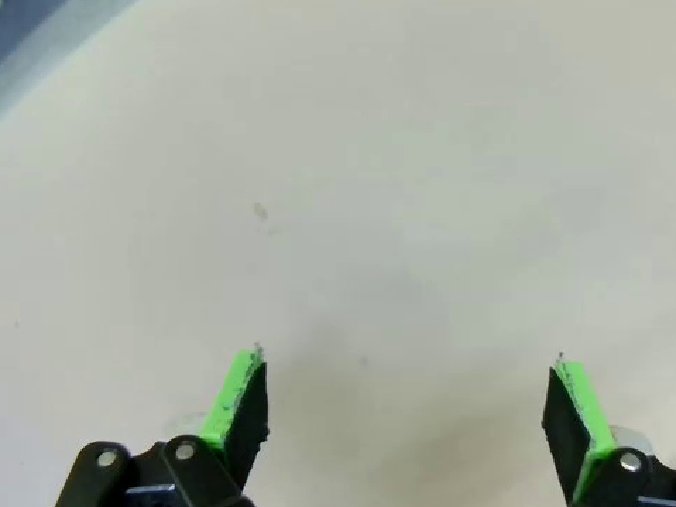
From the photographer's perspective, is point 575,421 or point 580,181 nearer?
point 575,421

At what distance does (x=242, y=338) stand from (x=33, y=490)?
0.682ft

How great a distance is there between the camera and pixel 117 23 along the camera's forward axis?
297mm

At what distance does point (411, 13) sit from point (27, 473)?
0.385 meters

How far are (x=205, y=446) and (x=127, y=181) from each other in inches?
8.85

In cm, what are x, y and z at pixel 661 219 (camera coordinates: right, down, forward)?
(16.0, -1.6, 21.9)

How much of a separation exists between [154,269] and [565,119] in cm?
23.3

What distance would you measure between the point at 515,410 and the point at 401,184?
0.408ft

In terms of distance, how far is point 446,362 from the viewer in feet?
0.782

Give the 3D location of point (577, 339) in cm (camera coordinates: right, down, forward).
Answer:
(11.5, 4.2, 22.5)

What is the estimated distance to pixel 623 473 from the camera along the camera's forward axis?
84 mm

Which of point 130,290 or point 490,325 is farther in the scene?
point 130,290

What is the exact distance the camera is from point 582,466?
96 millimetres

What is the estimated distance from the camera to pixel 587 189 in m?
0.229

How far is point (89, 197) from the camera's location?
28.9 centimetres

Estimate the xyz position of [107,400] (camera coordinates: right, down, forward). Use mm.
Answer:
(-138, 87, 277)

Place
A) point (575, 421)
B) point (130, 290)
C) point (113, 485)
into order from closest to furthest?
point (113, 485) → point (575, 421) → point (130, 290)

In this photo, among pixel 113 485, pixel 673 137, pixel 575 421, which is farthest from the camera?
pixel 673 137

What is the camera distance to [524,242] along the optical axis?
23.4 cm

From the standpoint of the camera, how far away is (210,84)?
27.6 centimetres

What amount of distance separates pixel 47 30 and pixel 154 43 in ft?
4.722

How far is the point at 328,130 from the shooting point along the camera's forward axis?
0.849ft

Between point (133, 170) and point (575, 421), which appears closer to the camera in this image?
point (575, 421)
